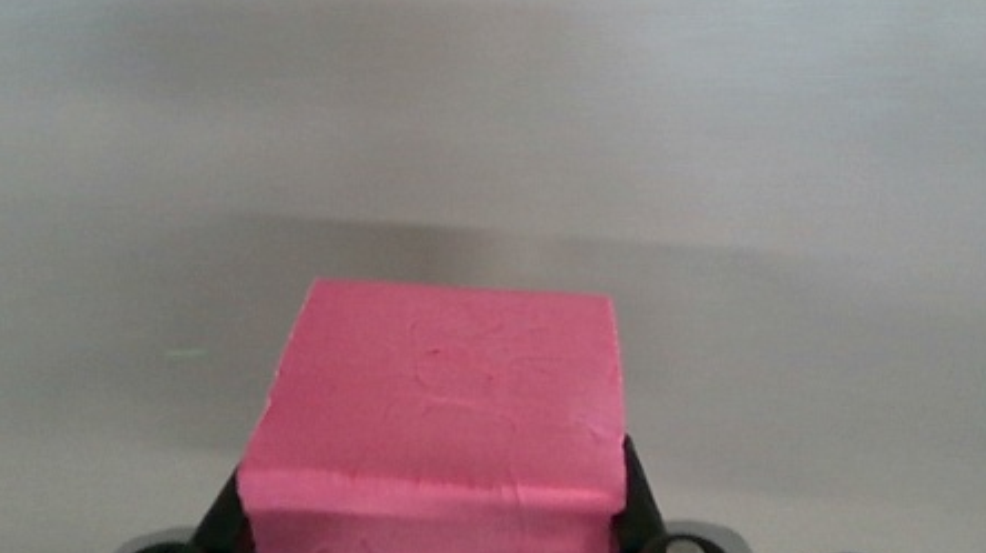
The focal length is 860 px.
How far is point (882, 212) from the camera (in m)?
0.246
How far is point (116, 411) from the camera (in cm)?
26.2
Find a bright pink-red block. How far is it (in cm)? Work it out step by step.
Location: (431, 478)
Edges: (240, 486), (622, 486)
Size in the image = 622 - 240 = 382 px
Physical size ~ 5.6 cm
Distance = focal length * physical size / size in the image = 860 * 5.6 / 382 = 12.6 cm
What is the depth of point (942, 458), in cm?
25.7
